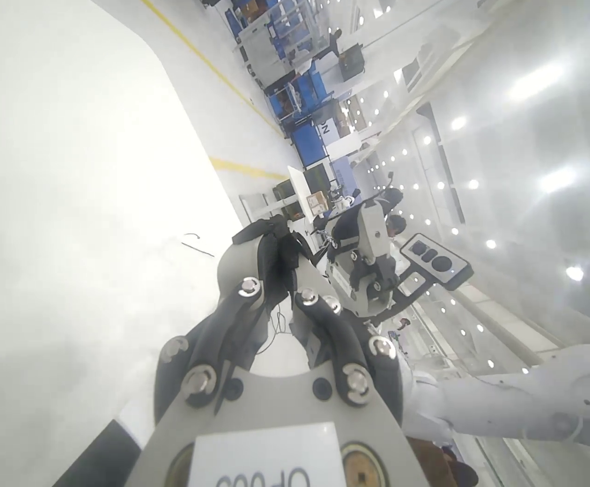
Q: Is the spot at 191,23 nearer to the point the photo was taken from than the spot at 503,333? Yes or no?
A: Yes.
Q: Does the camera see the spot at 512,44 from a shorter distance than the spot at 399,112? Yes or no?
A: Yes.
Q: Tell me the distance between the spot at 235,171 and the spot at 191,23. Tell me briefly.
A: I get 7.2 ft.
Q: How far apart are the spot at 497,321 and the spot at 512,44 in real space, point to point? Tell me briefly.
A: It's about 15.9 ft.
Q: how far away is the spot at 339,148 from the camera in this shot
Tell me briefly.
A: It's roughly 20.0 ft from the lens.
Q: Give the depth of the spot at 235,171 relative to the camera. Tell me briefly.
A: 7.3 ft from the camera.
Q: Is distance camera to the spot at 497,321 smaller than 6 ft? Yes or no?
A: No.
